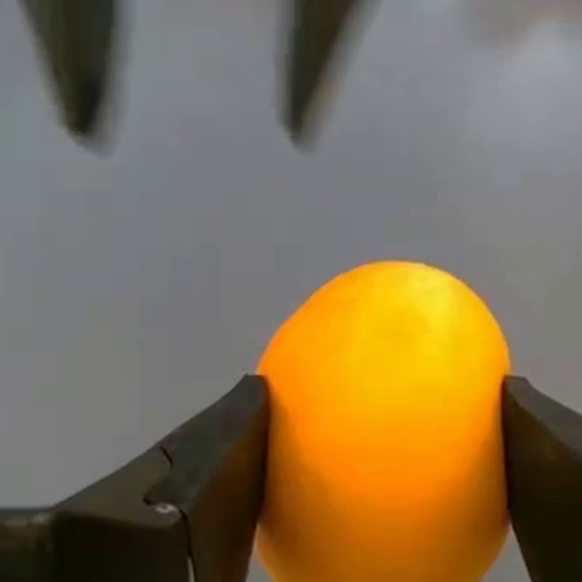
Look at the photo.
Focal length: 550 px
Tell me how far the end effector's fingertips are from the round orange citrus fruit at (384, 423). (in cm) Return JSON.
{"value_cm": 2.4}
